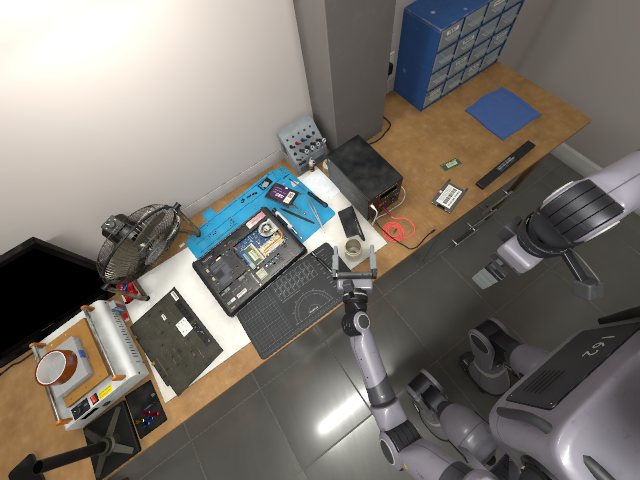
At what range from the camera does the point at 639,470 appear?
0.36 metres

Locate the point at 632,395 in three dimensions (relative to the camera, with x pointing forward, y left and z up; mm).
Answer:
(390, -418, -208)

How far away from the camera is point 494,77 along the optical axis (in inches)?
45.20

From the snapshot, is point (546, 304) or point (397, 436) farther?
point (546, 304)

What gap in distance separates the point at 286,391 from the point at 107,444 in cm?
84.9

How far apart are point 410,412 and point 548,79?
6.284ft

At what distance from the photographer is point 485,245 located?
5.412 feet

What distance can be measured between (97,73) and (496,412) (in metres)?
1.04

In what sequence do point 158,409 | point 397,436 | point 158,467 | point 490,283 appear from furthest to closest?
point 158,467 > point 158,409 > point 397,436 > point 490,283

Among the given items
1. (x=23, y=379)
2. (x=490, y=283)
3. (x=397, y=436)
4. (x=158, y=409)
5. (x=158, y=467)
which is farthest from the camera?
(x=158, y=467)

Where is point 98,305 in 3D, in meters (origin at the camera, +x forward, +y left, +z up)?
(0.883, 0.671, -0.198)

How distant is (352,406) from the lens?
141.2 centimetres

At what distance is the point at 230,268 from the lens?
92.0cm

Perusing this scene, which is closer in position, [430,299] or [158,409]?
[158,409]

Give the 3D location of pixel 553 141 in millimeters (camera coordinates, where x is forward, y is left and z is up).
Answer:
(1003, -804, 339)

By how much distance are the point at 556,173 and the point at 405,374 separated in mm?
1514

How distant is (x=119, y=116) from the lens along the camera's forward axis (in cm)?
67.7

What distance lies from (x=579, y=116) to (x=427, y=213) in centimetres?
67.2

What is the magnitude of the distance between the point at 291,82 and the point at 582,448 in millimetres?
994

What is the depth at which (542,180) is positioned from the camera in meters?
1.77

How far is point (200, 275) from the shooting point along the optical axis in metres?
0.92

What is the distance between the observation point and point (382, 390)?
70.2 cm

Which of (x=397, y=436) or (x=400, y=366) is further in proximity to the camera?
(x=400, y=366)
